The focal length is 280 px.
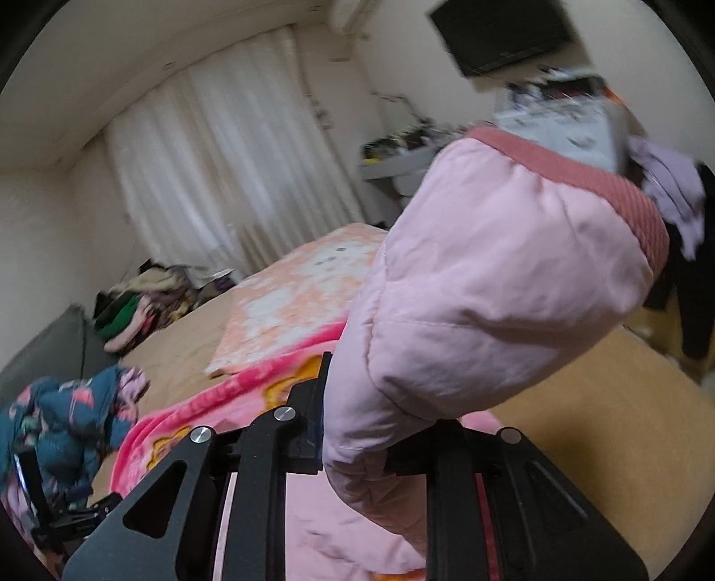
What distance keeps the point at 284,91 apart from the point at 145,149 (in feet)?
4.855

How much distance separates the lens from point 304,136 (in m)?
2.280

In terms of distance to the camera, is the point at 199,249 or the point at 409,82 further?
the point at 199,249

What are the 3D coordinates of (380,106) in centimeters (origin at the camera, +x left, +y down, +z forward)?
(-24.0, -183.7, 223.6)

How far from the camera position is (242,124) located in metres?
2.054

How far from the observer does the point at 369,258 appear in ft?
3.177

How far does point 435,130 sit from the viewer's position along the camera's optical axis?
1690 mm

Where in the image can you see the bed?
(581, 425)

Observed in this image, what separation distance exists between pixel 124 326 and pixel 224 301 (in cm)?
107.9

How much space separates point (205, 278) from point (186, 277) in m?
0.199

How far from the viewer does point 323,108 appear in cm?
225.1

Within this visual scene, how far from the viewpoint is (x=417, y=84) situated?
160.3 centimetres

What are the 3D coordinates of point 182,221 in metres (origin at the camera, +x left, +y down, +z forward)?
(1.665, -0.692, 2.205)

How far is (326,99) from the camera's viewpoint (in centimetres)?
222.1

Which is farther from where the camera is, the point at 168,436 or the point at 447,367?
the point at 168,436

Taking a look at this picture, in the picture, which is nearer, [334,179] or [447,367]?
[447,367]

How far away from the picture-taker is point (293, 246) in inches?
103.30

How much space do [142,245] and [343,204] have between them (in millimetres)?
2110
